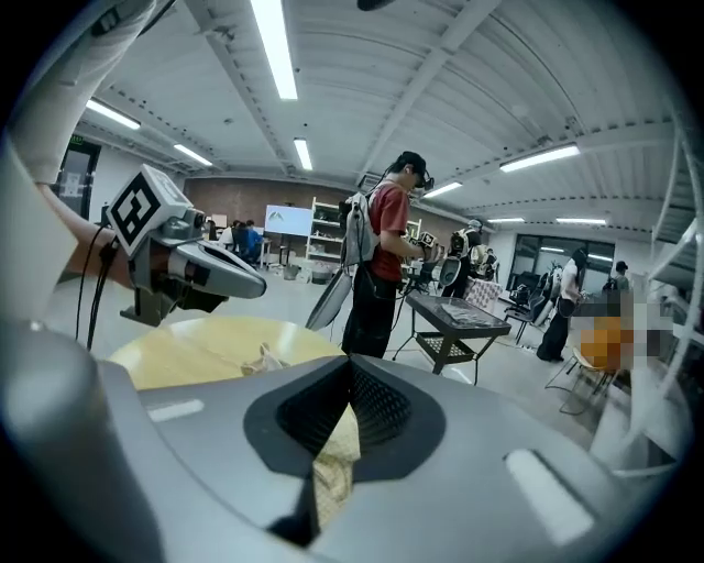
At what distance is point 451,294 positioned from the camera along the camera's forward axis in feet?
7.804

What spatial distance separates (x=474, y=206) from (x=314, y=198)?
4854 millimetres

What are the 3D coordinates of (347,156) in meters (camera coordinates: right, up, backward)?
(-0.119, 2.617, -3.233)

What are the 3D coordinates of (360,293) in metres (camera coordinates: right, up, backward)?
(0.040, -0.093, -0.836)

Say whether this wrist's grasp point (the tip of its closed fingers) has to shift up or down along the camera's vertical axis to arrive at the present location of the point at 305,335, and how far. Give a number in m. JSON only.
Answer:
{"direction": "down", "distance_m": 0.124}

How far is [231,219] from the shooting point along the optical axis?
4.137m

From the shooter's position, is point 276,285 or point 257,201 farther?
point 257,201

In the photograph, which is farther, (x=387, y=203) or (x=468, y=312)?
(x=468, y=312)

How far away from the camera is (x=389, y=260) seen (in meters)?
0.796

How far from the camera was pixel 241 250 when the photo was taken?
3.461 meters

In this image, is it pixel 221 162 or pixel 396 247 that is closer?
pixel 396 247

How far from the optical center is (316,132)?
2446 millimetres

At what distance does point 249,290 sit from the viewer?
0.156m

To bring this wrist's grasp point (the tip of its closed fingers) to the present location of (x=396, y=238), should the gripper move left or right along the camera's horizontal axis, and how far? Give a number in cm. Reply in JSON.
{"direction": "right", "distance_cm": 20.4}

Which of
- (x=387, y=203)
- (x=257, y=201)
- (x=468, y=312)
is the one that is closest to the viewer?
(x=387, y=203)

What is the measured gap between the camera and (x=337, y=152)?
3.103m

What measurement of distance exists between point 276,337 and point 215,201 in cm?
583.7

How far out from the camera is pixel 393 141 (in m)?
2.438

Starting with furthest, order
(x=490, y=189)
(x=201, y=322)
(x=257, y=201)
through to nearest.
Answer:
(x=257, y=201), (x=490, y=189), (x=201, y=322)

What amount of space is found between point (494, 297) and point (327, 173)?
490.0 centimetres

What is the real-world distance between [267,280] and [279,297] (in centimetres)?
94.2

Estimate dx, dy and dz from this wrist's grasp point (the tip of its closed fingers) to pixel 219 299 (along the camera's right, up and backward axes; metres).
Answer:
(-0.158, 0.022, -0.066)

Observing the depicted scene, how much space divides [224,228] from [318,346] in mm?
5247

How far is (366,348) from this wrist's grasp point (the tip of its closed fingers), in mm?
854

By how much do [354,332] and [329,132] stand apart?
3278 millimetres

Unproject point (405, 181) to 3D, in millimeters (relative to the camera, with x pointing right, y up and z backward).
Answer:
(297, 522, -841)

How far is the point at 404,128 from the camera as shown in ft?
6.681
